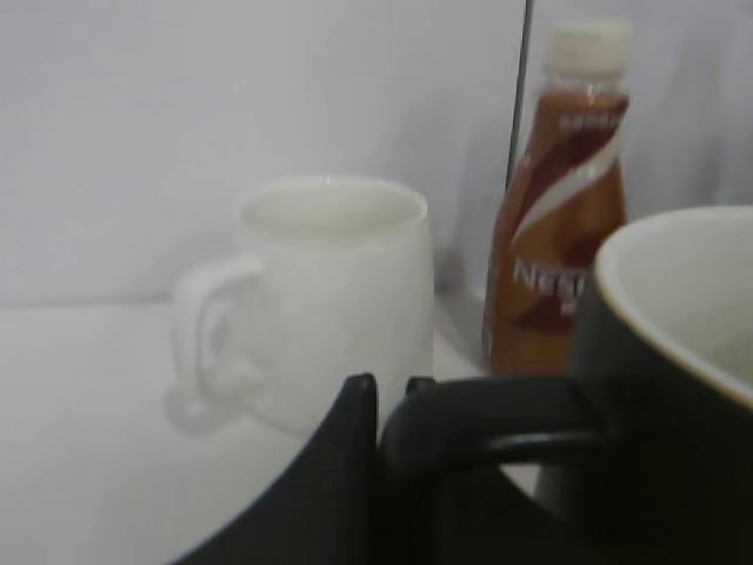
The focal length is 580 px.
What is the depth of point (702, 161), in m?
0.349
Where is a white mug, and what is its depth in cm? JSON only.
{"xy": [327, 283], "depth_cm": 20.9}
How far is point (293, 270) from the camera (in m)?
0.208
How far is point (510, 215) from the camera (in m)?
0.252
